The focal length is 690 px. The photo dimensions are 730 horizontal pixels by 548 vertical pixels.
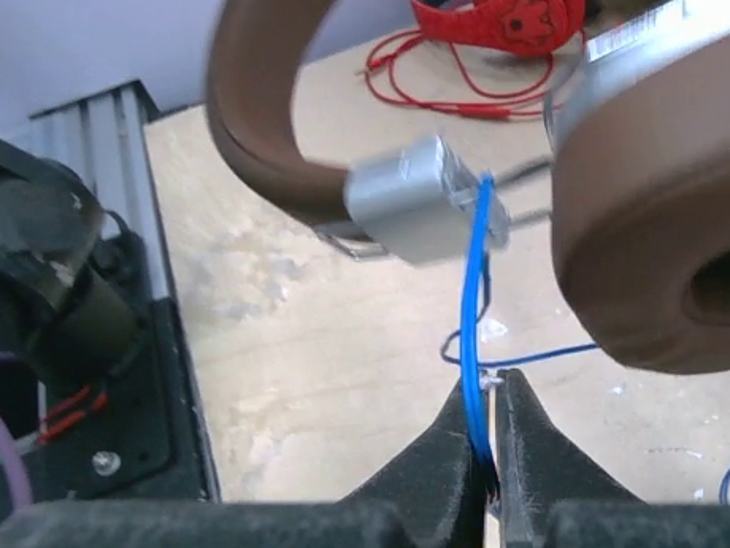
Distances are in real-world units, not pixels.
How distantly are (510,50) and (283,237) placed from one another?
228mm

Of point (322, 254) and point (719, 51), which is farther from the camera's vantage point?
point (322, 254)

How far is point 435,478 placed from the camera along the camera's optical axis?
8.5 centimetres

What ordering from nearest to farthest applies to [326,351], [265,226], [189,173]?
[326,351] → [265,226] → [189,173]

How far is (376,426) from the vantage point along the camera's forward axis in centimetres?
39.7

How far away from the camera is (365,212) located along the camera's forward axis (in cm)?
15.6

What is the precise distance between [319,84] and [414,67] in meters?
0.08

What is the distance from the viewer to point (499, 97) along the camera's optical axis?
54.6 cm

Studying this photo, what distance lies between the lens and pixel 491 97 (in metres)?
0.55

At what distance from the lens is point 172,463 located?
413 millimetres

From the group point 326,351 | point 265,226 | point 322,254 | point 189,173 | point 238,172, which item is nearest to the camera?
point 238,172

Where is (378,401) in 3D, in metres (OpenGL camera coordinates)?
(0.009, -0.075, -0.407)

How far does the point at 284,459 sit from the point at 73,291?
0.486 feet

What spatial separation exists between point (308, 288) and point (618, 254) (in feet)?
1.27

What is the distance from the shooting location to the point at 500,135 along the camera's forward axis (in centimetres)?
51.9

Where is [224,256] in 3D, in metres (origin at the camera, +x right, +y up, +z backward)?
(-0.096, 0.012, -0.518)

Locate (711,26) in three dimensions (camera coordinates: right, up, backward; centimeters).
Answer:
(4.8, 3.5, -9.1)

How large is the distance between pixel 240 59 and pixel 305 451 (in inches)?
9.61

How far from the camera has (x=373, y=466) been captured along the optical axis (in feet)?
1.26

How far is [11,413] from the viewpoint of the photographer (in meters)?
0.47

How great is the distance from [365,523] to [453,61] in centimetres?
59.4

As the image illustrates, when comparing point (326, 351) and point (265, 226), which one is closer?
point (326, 351)

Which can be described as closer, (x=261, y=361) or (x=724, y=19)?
(x=724, y=19)
